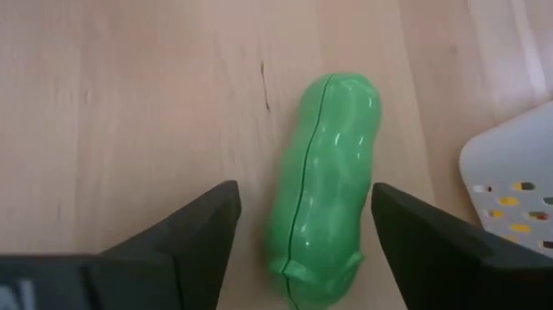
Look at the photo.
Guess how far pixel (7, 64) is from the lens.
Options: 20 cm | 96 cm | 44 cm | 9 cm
9 cm
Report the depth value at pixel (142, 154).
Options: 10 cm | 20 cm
10 cm
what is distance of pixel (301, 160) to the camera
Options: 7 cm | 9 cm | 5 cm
9 cm
